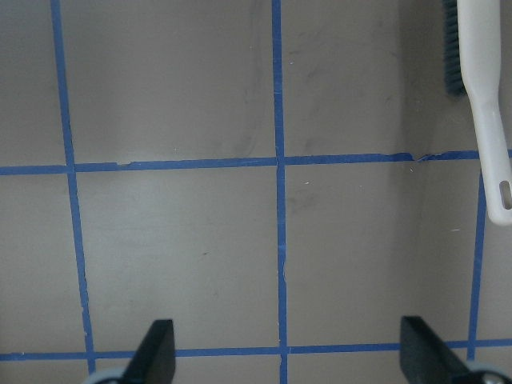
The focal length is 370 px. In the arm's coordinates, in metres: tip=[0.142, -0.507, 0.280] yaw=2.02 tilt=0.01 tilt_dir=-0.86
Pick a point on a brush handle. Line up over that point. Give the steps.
Brush handle: at (478, 15)
Where the gripper would land: (271, 218)
Offset right in the image ≈ 0.199 m
Offset up in the image ≈ 0.206 m
Image right, in the arm's axes = (cos(yaw), sin(yaw)) = (cos(2.02), sin(2.02)) = (-0.434, 0.901)
Image up, in the arm's axes = (-sin(yaw), cos(yaw)) = (-0.901, -0.434)
Move = offset right × image right + offset up × image up = 0.199 × (-0.434, 0.901) + 0.206 × (-0.901, -0.434) = (-0.272, 0.090) m
Target = tip + move = (0.142, -0.507) + (-0.272, 0.090) = (-0.130, -0.417) m
Length of the move = √((-0.272)² + 0.090²) = 0.287 m
Already lined up (within 0.02 m)? 0.287 ≥ 0.02, so no
